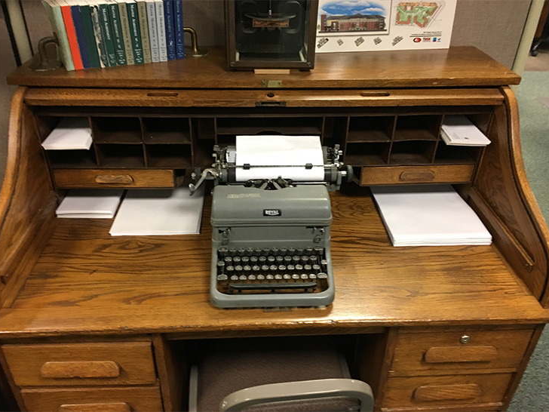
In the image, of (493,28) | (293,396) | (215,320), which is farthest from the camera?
(493,28)

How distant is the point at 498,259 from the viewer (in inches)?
53.4

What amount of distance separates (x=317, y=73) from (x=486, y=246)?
29.0 inches

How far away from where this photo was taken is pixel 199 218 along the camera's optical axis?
148 centimetres

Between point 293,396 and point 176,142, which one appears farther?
point 176,142

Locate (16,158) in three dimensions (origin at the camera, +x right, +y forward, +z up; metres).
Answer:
(-0.70, 1.24, 0.13)

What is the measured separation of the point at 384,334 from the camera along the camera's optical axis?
4.07ft

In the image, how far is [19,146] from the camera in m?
1.26

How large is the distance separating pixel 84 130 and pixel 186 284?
22.2 inches

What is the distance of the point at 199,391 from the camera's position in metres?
1.33

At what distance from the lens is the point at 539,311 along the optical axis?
118cm

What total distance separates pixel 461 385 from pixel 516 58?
121cm

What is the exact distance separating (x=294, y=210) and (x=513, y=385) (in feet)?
2.71

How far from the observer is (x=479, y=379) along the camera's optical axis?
1.32 meters

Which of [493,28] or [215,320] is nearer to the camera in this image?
[215,320]

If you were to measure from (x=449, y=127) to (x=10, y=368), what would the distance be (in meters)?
1.43

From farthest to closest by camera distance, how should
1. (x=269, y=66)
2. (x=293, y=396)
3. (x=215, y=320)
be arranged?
1. (x=269, y=66)
2. (x=215, y=320)
3. (x=293, y=396)

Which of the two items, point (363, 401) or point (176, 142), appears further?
point (176, 142)

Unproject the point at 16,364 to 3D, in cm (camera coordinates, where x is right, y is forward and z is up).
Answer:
(-66, 117, -40)

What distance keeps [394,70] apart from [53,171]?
1.09 meters

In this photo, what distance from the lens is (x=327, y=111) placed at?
138cm

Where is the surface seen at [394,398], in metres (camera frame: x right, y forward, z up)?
(0.35, 1.35, -0.57)

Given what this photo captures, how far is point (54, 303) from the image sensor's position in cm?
116
